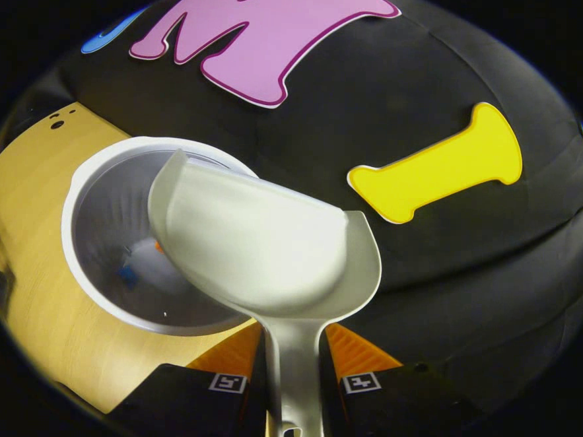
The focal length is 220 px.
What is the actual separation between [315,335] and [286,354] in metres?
0.021

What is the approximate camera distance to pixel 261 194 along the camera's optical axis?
0.566 feet

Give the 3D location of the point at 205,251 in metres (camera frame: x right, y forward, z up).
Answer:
(-0.065, 0.149, -0.028)

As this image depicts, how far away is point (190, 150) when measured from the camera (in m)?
0.158

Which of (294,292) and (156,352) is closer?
(294,292)

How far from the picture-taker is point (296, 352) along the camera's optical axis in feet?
0.293

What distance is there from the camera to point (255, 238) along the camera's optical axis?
0.162m

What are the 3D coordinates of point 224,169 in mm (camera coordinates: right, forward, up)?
(-57, 170, 48)

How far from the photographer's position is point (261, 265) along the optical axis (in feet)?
0.508

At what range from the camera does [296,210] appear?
0.176 metres

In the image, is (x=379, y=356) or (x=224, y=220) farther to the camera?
(x=224, y=220)

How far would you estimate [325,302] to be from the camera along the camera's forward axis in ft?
0.463

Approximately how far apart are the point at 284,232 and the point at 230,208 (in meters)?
0.049

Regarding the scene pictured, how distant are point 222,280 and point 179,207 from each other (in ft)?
0.238

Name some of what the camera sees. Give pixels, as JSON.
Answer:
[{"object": "bin", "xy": [105, 212]}]

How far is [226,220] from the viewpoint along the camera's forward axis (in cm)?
16.1

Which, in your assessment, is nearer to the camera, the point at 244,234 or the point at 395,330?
the point at 244,234

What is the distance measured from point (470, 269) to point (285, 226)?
1.580ft
